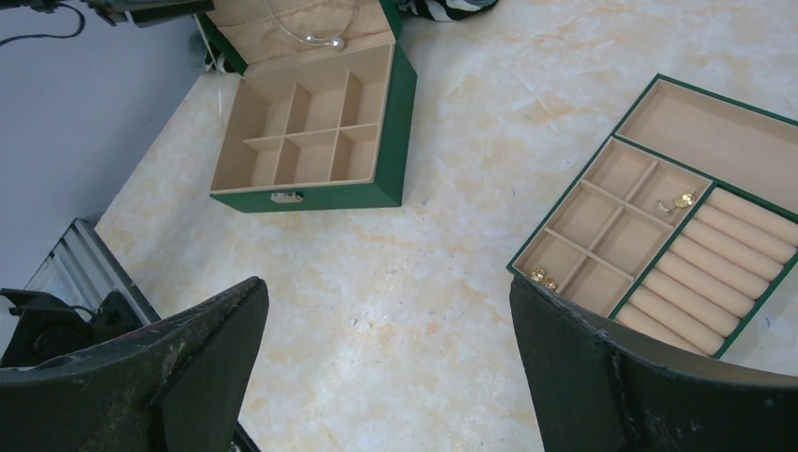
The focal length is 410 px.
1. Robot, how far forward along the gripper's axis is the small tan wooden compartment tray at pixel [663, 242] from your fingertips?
11.3 centimeters
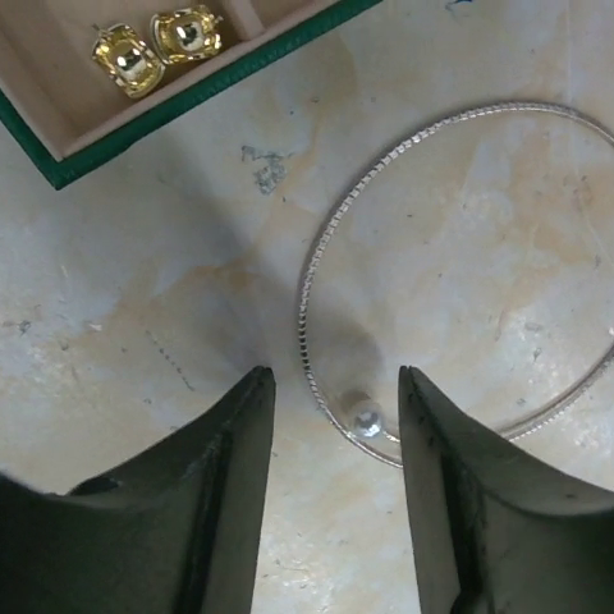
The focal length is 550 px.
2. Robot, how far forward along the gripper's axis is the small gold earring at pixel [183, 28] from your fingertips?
2.7 centimeters
